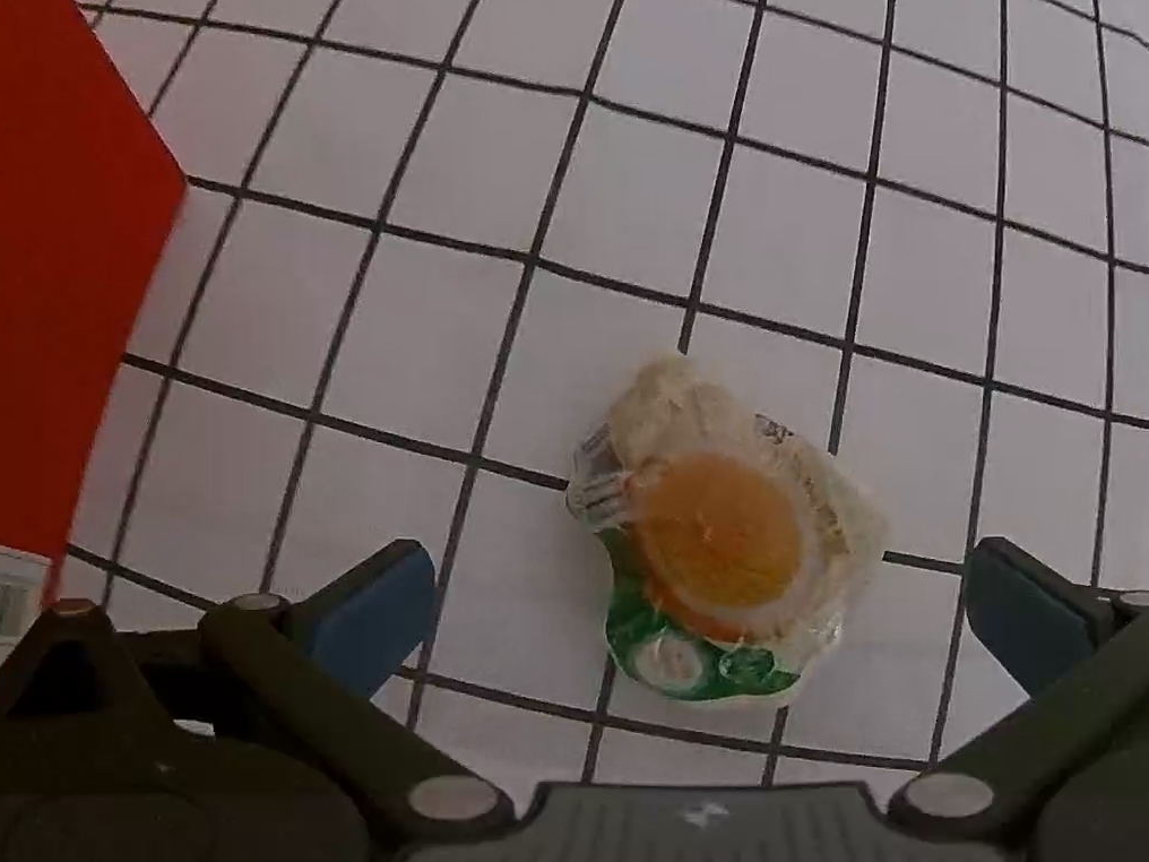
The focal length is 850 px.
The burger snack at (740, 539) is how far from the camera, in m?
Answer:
The burger snack at (740, 539) lies at roughly 0.142 metres from the camera.
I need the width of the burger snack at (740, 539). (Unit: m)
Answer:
The true width of the burger snack at (740, 539) is 0.060 metres.
